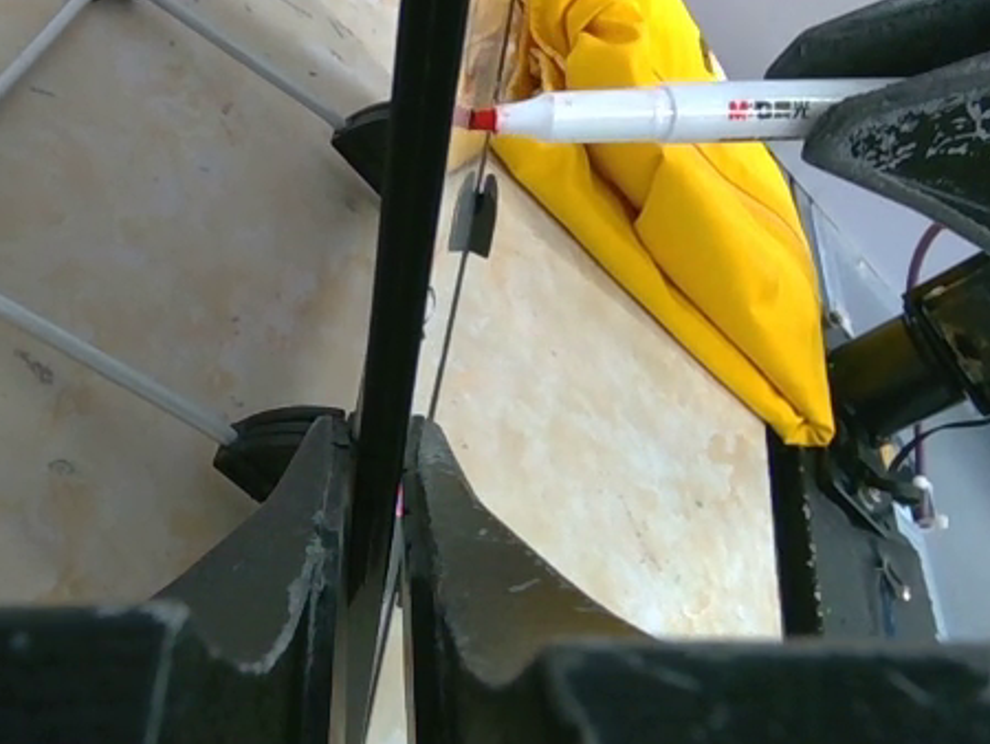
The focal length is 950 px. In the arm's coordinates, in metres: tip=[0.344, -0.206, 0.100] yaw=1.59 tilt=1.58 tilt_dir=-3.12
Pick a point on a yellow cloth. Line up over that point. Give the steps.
Yellow cloth: pixel (680, 219)
Where the gripper would land: (125, 630)
Gap right in the image ≈ 0.224 m
Gap up in the image ≈ 0.248 m
Image right, in the arm's axes = (cos(yaw), sin(yaw)) = (cos(1.59), sin(1.59)) = (-0.019, 1.000)
Image up, in the arm's axes = (-sin(yaw), cos(yaw)) = (-1.000, -0.019)
Move = gap right × image right + gap up × image up = 0.224 × (-0.019, 1.000) + 0.248 × (-1.000, -0.019) = (-0.252, 0.219) m
Target = tip + move = (0.344, -0.206) + (-0.252, 0.219) = (0.092, 0.013) m
Distance to move = √((-0.252)² + 0.219²) = 0.334 m
Lined up before the move (within 0.02 m)? 0.334 ≥ 0.02, so no
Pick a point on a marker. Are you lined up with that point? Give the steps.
Marker: pixel (700, 111)
Where the gripper would land: (125, 630)
Gap right in the image ≈ 0.025 m
Gap up in the image ≈ 0.045 m
Image right, in the arm's axes = (cos(yaw), sin(yaw)) = (cos(1.59), sin(1.59)) = (-0.019, 1.000)
Image up, in the arm's axes = (-sin(yaw), cos(yaw)) = (-1.000, -0.019)
Move = gap right × image right + gap up × image up = 0.025 × (-0.019, 1.000) + 0.045 × (-1.000, -0.019) = (-0.045, 0.024) m
Target = tip + move = (0.344, -0.206) + (-0.045, 0.024) = (0.299, -0.182) m
Distance to move = √((-0.045)² + 0.024²) = 0.051 m
Lined up (within 0.02 m)? 0.051 ≥ 0.02, so no
